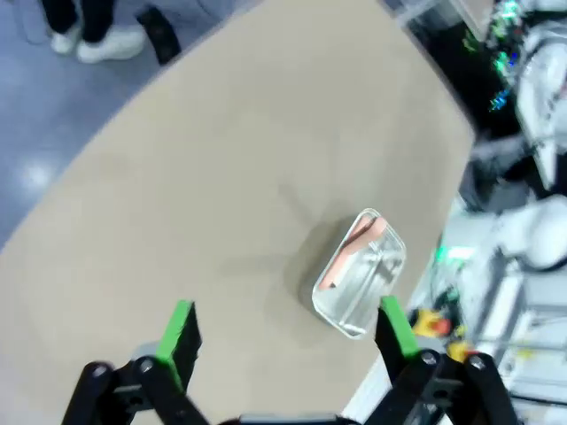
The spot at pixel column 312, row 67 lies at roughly 53.4 cm from the camera.
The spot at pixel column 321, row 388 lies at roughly 48.9 cm from the camera.
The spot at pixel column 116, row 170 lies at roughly 37.5 cm from the camera.
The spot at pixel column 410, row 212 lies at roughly 62.1 cm from the camera.
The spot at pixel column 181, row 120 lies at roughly 42.0 cm from the camera.
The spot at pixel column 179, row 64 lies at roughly 42.2 cm from the camera.
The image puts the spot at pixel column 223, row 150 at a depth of 44.8 cm.
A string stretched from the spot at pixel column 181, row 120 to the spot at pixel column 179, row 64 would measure 9.2 cm.
